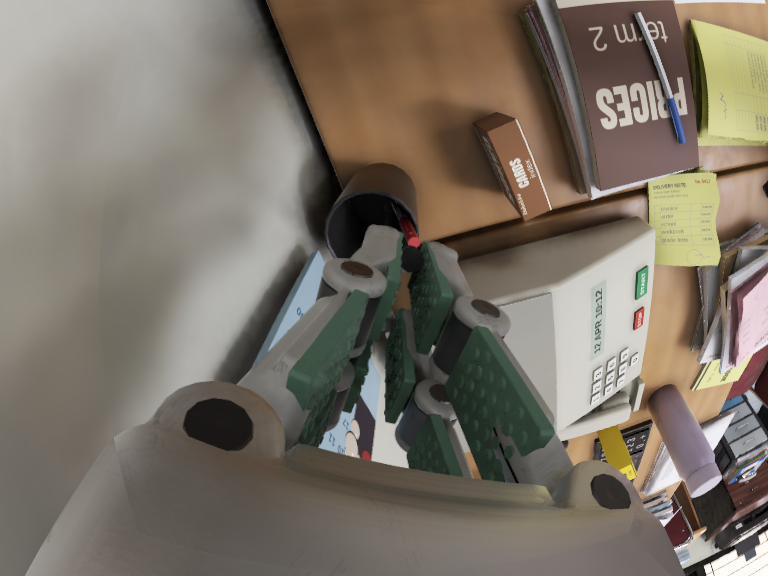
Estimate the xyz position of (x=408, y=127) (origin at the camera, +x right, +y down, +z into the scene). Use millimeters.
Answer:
(25, -166, 349)

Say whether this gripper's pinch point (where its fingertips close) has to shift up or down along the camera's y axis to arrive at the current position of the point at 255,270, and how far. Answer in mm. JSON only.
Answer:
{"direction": "up", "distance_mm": 21}

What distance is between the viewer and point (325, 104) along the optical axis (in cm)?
34.1

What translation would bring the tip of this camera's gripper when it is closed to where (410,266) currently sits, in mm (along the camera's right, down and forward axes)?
(6, -17, -6)

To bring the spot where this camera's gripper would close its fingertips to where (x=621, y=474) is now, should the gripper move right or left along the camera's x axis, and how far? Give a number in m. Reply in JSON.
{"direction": "right", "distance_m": 0.037}

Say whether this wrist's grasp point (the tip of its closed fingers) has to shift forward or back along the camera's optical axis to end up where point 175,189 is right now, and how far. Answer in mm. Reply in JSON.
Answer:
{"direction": "forward", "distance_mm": 37}

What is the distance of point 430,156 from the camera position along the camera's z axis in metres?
0.364

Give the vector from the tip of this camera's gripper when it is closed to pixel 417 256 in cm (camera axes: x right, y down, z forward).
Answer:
(0.8, -2.0, -0.6)

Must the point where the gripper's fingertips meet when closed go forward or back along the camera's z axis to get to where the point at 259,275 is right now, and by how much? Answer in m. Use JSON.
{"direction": "forward", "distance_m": 0.103}

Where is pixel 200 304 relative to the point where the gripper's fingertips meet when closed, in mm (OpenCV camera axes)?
(-97, -1, 41)

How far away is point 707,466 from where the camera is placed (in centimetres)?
36.1

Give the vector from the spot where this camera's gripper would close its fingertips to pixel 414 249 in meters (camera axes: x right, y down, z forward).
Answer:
(0.007, -0.022, -0.006)

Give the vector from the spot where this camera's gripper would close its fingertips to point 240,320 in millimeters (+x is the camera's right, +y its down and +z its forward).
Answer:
(-87, 10, 71)

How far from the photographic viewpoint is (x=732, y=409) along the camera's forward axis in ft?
4.775

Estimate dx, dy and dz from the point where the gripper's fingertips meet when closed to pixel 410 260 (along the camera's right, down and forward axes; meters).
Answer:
(0.006, -0.019, -0.006)

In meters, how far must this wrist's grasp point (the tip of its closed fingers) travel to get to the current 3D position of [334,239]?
0.203

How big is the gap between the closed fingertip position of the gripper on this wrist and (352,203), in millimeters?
286
